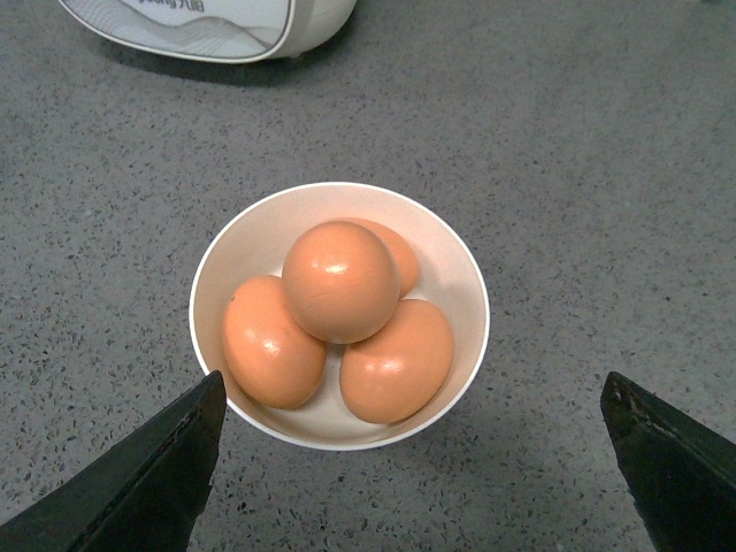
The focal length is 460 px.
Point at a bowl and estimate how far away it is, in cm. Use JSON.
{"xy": [248, 247], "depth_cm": 20.8}
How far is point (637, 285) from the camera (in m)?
0.262
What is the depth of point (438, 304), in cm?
21.3
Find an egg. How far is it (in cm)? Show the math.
Position in the image: (395, 370)
Edges: (348, 408), (447, 322)
Span in the image = sqrt((447 - 348)**2 + (408 - 322)**2) = 131 px
Actual span ~ 5.4 cm
Depth = focal length * actual span / span in the image = 460 * 5.4 / 131 = 19.0 cm
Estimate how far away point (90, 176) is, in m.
0.263
